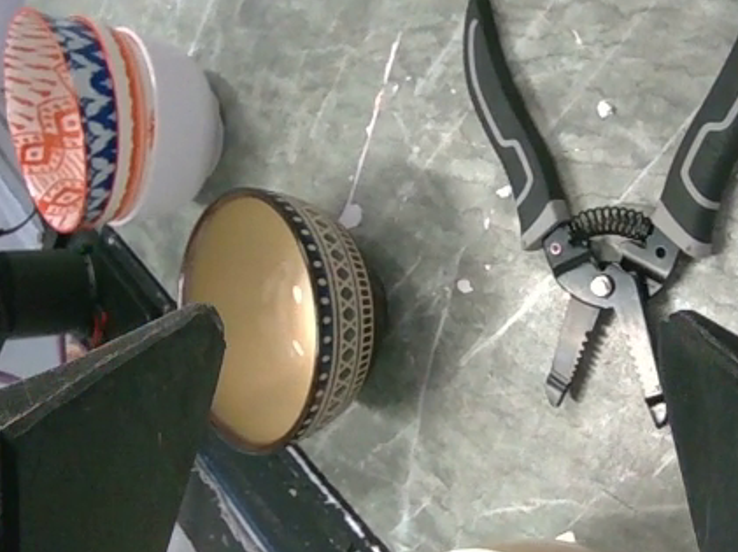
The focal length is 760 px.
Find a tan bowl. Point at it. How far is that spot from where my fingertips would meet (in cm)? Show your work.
Where the fingertips would meet: pixel (440, 323), depth ≈ 14.9 cm
Tan bowl: pixel (272, 261), depth ≈ 30.9 cm
Ahead = object depth - fingertip depth = 30.9 - 14.9 = 16.0 cm
Right of the fingertips ≈ -7.4 cm
Down from the fingertips ≈ -0.5 cm
Straight-line distance = sqrt(ahead^2 + right^2 + down^2) = sqrt(16.0^2 + (-7.4)^2 + (-0.5)^2) = 17.6 cm
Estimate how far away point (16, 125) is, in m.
0.435
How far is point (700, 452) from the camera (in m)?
0.124
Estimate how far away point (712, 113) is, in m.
0.232
